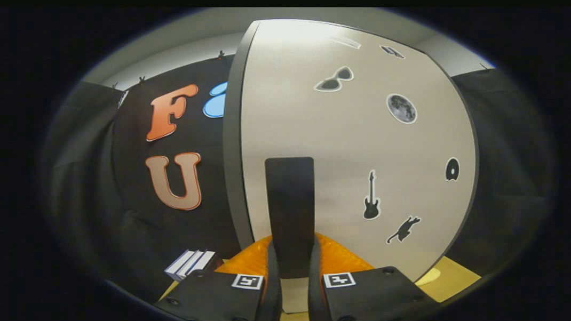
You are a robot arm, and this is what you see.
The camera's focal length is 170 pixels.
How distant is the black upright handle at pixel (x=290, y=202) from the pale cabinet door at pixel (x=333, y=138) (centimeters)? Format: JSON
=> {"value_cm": 8.0}
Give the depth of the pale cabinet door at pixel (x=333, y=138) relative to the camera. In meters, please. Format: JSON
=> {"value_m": 0.152}
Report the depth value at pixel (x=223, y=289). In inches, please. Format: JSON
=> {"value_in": 2.1}
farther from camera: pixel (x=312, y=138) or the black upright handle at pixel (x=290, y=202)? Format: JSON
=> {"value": "pixel (x=312, y=138)"}
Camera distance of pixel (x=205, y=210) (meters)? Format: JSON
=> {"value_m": 0.614}
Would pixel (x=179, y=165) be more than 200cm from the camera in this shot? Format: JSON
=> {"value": false}
